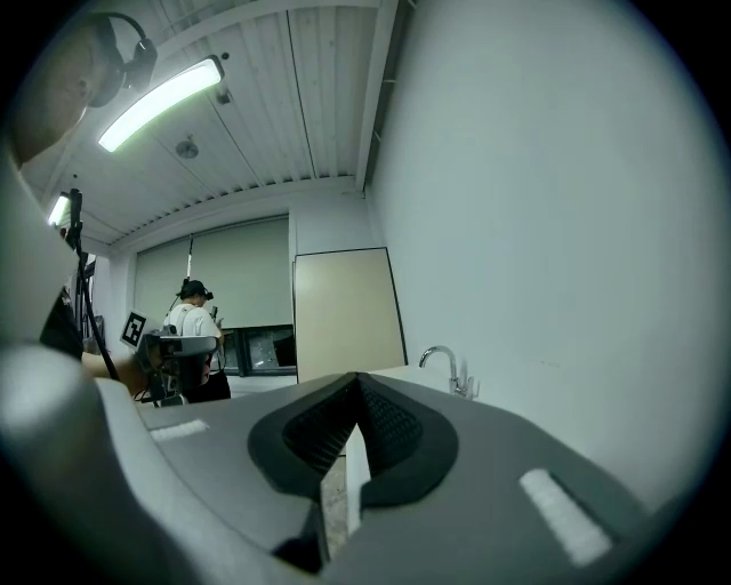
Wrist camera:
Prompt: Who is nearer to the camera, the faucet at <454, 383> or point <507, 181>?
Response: point <507, 181>

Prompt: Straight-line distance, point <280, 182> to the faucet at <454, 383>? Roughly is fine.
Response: approx. 2.6 meters

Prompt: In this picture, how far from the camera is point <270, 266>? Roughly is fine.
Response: approx. 2.1 meters

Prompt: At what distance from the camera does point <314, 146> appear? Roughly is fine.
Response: approx. 1.5 meters

